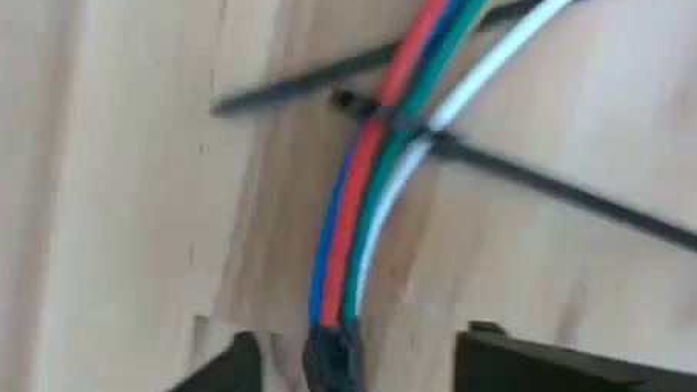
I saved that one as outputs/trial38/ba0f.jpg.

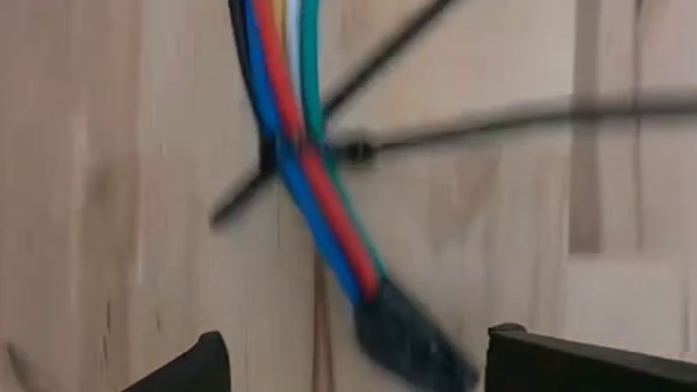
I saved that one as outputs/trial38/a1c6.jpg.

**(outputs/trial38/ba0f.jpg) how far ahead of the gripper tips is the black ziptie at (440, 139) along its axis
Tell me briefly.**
It's 3.6 centimeters.

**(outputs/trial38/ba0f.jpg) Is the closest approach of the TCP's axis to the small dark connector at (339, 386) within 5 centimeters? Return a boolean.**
true

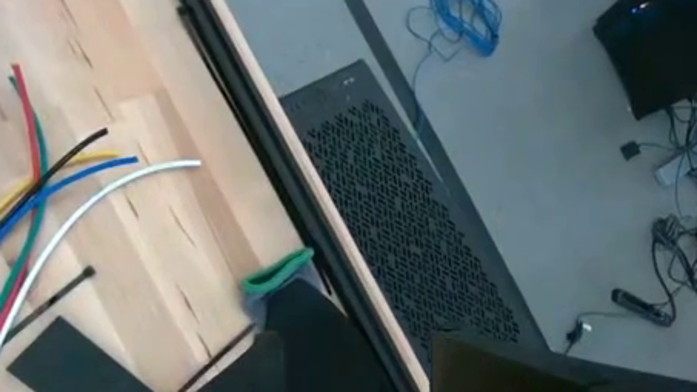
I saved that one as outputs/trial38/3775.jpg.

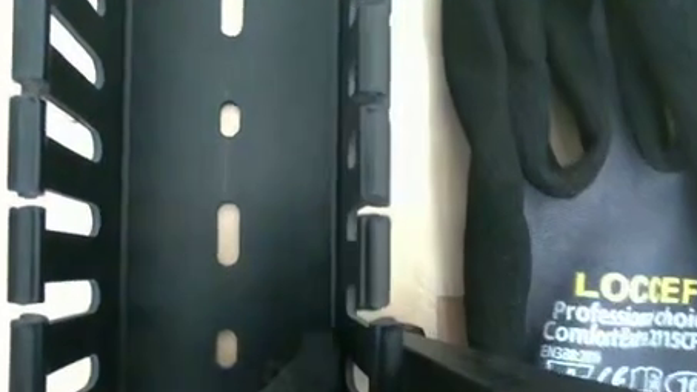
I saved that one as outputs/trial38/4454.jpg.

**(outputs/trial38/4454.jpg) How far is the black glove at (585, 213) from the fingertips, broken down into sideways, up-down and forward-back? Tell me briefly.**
It needs 4.6 centimeters to the right, 2.9 centimeters up and 0.2 centimeters forward.

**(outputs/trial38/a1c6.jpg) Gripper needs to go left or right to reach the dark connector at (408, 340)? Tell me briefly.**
Right, no doubt.

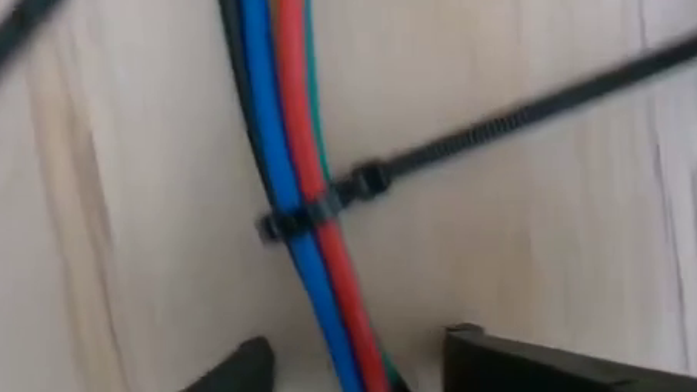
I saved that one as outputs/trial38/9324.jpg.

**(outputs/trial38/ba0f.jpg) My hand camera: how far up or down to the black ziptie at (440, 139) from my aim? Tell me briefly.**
Around 4.0 centimeters up, I think.

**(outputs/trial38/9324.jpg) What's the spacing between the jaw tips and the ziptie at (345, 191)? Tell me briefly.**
That's about 3.5 centimeters.

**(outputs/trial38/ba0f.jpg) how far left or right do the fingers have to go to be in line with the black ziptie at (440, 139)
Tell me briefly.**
Something like 2.3 centimeters to the right.

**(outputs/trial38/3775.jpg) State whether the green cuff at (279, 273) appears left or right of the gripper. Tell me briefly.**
Left.

